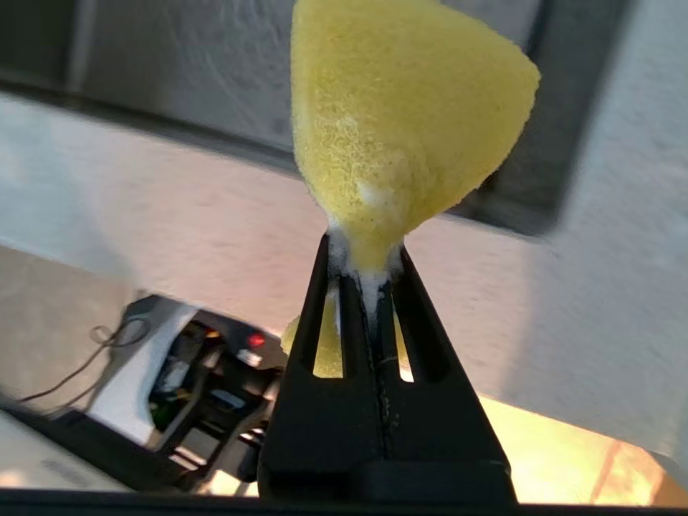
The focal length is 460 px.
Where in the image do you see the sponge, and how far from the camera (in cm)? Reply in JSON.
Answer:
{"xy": [407, 122], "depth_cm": 9.4}

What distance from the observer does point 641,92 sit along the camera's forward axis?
26.4 centimetres

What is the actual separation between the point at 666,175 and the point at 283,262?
0.743 ft

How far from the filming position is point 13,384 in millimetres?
1352

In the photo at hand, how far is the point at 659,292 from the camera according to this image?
0.906ft

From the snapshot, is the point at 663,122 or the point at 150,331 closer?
the point at 663,122

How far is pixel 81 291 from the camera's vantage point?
1.308 m

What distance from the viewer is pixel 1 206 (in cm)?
31.0

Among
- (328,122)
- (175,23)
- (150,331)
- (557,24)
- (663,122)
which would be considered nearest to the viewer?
(328,122)

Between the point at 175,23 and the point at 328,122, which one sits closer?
the point at 328,122

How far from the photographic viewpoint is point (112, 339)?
1.027 metres

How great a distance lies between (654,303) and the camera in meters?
0.277

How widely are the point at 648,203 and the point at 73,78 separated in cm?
56.5

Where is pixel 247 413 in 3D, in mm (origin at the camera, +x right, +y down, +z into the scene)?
(-215, 343, 1000)

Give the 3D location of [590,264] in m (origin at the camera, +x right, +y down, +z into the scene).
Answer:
(0.143, 0.004, 0.278)

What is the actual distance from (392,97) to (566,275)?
0.741 feet

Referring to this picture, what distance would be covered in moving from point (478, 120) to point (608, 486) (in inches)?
55.67

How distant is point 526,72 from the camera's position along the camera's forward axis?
0.347 ft
